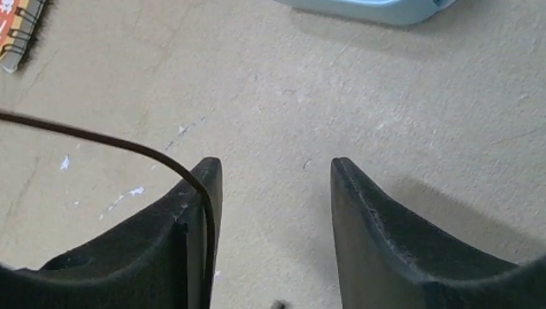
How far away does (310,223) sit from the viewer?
0.182 meters

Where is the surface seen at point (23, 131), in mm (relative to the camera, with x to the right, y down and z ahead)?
(-139, -13, 280)

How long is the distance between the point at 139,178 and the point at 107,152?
0.026 m

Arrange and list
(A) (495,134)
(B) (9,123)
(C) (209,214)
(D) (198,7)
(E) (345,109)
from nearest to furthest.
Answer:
(C) (209,214), (A) (495,134), (E) (345,109), (D) (198,7), (B) (9,123)

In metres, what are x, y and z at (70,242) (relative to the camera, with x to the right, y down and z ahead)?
(-0.099, 0.043, 0.249)

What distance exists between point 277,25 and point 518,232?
0.375 ft

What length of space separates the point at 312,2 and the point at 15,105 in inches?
7.88

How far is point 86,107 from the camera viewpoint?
25.3cm

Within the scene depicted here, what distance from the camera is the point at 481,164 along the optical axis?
0.153 meters

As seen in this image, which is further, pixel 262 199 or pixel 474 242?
pixel 262 199

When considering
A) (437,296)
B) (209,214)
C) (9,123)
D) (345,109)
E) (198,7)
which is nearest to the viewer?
(437,296)

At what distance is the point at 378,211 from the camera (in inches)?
3.93

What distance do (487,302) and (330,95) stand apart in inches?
5.57

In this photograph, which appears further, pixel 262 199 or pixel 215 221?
pixel 262 199

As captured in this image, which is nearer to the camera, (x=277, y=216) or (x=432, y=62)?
(x=432, y=62)

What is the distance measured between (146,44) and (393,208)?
16.9 cm

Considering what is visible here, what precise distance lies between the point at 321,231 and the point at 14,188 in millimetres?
188

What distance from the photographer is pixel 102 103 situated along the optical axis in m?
0.247

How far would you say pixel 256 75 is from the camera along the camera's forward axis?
0.200 metres

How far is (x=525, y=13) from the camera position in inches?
5.88

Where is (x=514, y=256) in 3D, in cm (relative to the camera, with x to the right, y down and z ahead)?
(7.0, 3.0, 14.6)

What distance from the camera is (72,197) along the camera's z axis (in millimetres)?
252

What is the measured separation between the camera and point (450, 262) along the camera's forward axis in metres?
0.074
